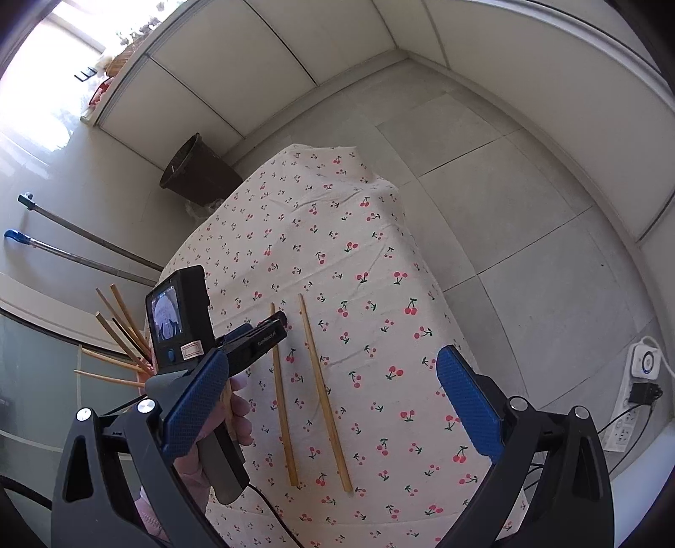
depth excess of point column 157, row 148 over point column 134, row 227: 11.9 cm
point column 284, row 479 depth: 24.4 cm
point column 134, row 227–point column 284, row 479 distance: 97.7 cm
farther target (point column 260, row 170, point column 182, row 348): point column 260, row 170
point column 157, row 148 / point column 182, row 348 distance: 118.7 cm
